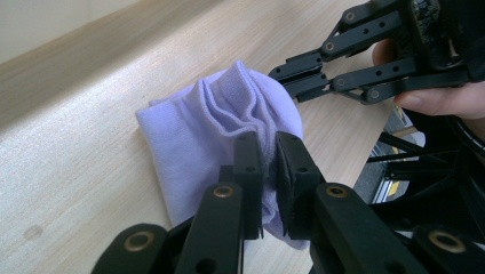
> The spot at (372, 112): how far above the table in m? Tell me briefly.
Relative to the table, the height of the spot at (372, 112) is 0.000 metres.
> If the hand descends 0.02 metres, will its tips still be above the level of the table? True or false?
true
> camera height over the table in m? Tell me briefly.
The camera is 0.146 metres above the table.
